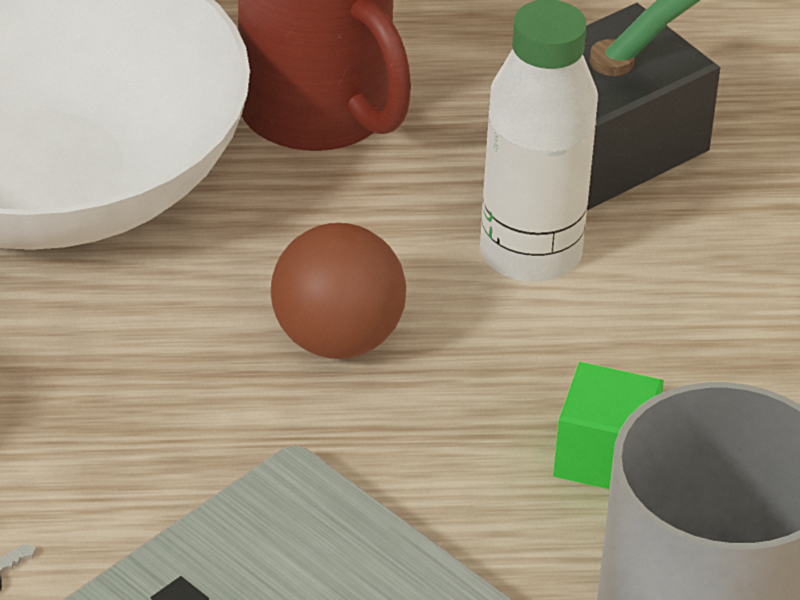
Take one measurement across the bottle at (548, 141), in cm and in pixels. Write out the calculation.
Real size ≈ 4.4 cm
Edges: (487, 136), (592, 145)
Size in the image = √((592 − 487)² + (145 − 136)²) = 105 px
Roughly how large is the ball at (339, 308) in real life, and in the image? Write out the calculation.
Real size ≈ 5.6 cm
Edges: (339, 223), (339, 358)
Size in the image = 358 − 223 = 135 px
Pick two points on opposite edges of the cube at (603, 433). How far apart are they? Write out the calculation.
Real size ≈ 4.8 cm
Edges: (592, 485), (618, 370)
Size in the image = √((618 − 592)² + (485 − 370)²) = 118 px
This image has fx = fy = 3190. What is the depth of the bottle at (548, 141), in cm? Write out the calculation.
Distance from the camera = focal length × real size ÷ size in the image = 3190 × 4.4 ÷ 105 = 133.7 cm
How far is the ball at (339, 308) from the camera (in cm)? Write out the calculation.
Distance from the camera = focal length × real size ÷ size in the image = 3190 × 5.6 ÷ 135 = 132.3 cm
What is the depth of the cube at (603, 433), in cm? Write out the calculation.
Distance from the camera = focal length × real size ÷ size in the image = 3190 × 4.8 ÷ 118 = 129.8 cm
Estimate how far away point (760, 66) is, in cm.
149.7
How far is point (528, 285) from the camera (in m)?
1.380
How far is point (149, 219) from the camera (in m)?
1.365
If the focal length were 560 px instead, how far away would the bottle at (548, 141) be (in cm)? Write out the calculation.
Distance from the camera = focal length × real size ÷ size in the image = 560 × 4.4 ÷ 105 = 23.5 cm
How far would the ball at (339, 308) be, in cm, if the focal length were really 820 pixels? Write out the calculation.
Distance from the camera = focal length × real size ÷ size in the image = 820 × 5.6 ÷ 135 = 34.0 cm
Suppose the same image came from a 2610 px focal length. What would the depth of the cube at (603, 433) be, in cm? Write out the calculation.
Distance from the camera = focal length × real size ÷ size in the image = 2610 × 4.8 ÷ 118 = 106.2 cm
